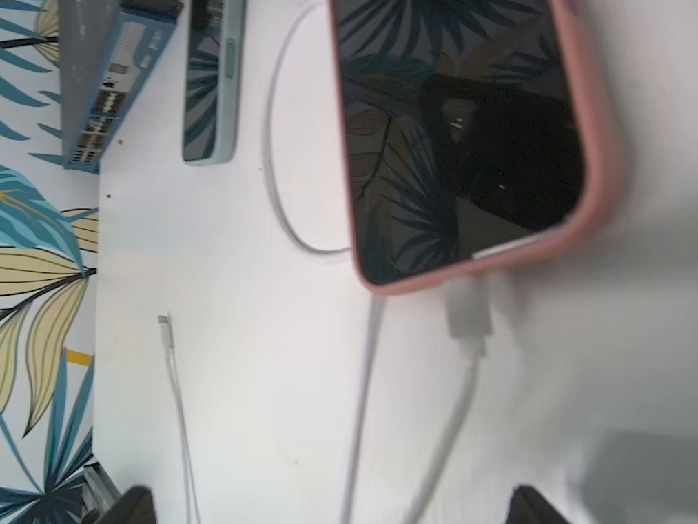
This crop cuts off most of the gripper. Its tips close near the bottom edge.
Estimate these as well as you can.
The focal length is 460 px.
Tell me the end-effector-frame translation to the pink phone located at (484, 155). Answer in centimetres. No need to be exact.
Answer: right 4 centimetres, up 6 centimetres and forward 4 centimetres
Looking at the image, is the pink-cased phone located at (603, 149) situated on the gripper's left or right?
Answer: right
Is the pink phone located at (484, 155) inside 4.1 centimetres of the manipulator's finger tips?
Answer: nope
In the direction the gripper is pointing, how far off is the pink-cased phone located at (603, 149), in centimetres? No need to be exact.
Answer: 2 centimetres
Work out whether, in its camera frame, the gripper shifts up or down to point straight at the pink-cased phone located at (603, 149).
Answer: up
